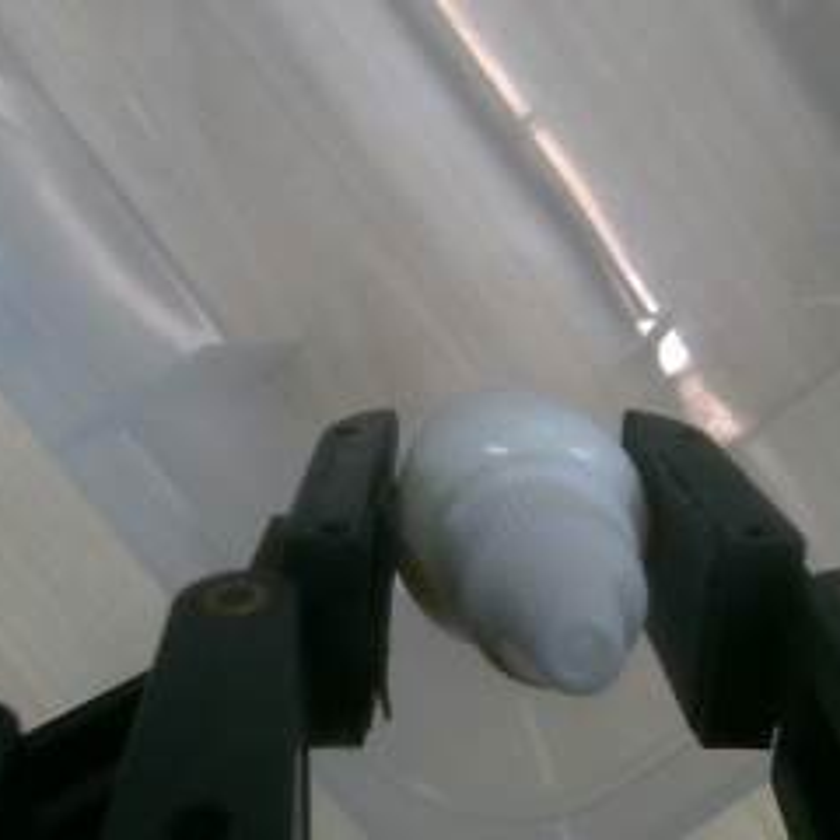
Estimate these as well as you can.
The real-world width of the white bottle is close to 3cm.
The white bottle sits 8cm from the camera.
